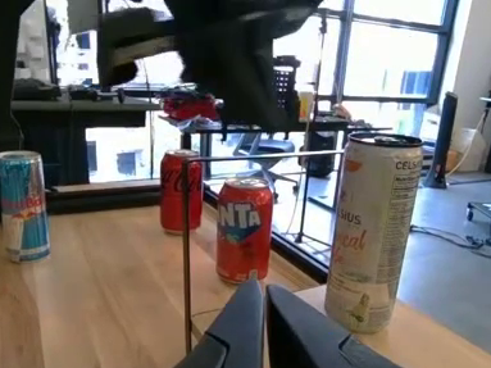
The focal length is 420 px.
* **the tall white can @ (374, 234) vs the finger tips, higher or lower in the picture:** higher
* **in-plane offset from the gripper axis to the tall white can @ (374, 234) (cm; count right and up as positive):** (+9.3, -5.6)
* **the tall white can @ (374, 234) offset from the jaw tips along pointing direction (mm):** 190
